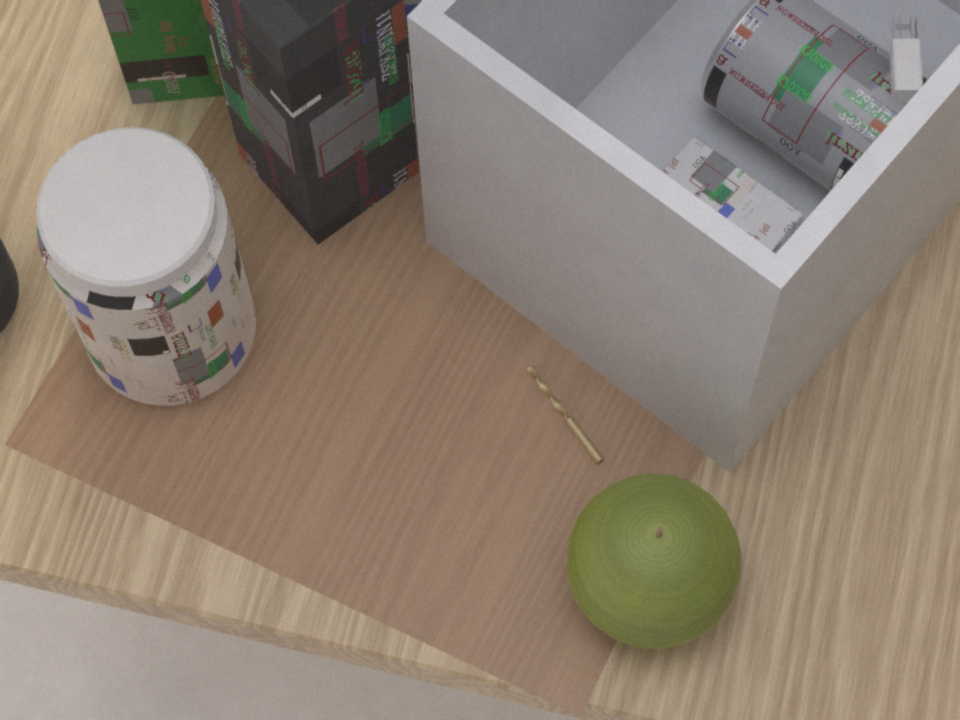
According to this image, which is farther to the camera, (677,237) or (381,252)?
(381,252)

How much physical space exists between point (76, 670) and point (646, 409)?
2.490ft

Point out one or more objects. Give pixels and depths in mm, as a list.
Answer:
- can [802,85]: 1057 mm
- jar [147,265]: 944 mm

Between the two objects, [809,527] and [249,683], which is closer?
[809,527]

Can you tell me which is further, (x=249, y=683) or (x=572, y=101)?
(x=249, y=683)

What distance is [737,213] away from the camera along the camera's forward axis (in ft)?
3.532

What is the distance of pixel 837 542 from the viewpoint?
104.0 cm

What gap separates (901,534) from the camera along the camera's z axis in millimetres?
1041

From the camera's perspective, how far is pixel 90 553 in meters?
1.044

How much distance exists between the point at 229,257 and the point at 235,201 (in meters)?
0.134

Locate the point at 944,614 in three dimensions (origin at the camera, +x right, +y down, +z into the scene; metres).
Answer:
(0.225, 0.123, 1.026)

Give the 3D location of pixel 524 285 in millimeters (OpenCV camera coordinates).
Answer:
(22, -37, 1055)

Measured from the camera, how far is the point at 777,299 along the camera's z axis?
86.2 cm

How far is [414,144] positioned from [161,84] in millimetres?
144

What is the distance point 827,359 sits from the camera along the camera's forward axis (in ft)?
3.537

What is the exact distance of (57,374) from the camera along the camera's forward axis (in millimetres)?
1081

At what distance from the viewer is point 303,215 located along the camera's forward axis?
109.1 centimetres

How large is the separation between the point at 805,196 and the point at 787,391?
0.407 ft
